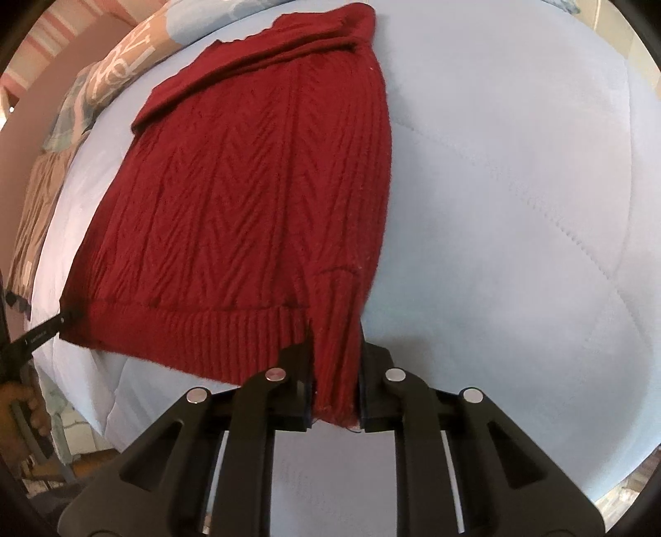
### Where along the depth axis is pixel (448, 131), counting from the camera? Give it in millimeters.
169 mm.

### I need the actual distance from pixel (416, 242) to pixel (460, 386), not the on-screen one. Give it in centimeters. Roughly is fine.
9 cm.

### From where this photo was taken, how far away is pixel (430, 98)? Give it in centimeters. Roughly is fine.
18 cm.

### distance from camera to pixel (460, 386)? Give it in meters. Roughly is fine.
0.12 m.

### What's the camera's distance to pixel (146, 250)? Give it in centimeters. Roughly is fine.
20 cm.

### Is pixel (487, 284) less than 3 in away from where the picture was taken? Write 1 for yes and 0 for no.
0

